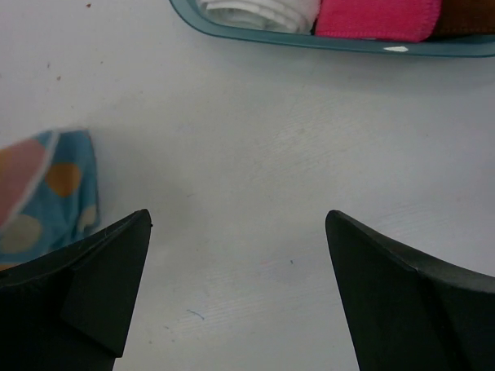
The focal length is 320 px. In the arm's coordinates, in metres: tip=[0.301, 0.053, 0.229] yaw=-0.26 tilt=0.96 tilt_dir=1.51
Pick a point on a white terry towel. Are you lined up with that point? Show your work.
White terry towel: at (284, 6)
Where the gripper would land if lowered straight down: (293, 207)
Gap right in the image: about 0.007 m, after correcting for the viewing angle (in raw pixels, the point is left of the landing spot)
Gap up in the image: about 0.174 m
Image right, in the arm's axes = (cos(yaw), sin(yaw)) = (cos(-0.26), sin(-0.26)) = (0.966, -0.257)
Image up, in the arm's axes = (-sin(yaw), cos(yaw)) = (0.257, 0.966)
Move = gap right * image right + gap up * image up = 0.007 * (0.966, -0.257) + 0.174 * (0.257, 0.966) = (0.051, 0.166) m
New position = tip + move = (0.301, 0.053) + (0.051, 0.166) = (0.352, 0.219) m
Distance to move = sqrt(0.051^2 + 0.166^2) = 0.174 m
Lined up (within 0.02 m)? 0.174 >= 0.02, so no
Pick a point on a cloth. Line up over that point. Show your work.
Cloth: at (389, 10)
Where the gripper would land if lowered straight down: (293, 207)
Gap right in the image: about 0.091 m
Gap up in the image: about 0.164 m
Image right, in the arm's axes = (cos(yaw), sin(yaw)) = (cos(-0.26), sin(-0.26)) = (0.966, -0.257)
Image up, in the arm's axes = (-sin(yaw), cos(yaw)) = (0.257, 0.966)
Move = gap right * image right + gap up * image up = 0.091 * (0.966, -0.257) + 0.164 * (0.257, 0.966) = (0.130, 0.135) m
New position = tip + move = (0.301, 0.053) + (0.130, 0.135) = (0.431, 0.188) m
Distance to move = sqrt(0.130^2 + 0.135^2) = 0.187 m
Lined up before the move (within 0.02 m)? 0.187 >= 0.02, so no
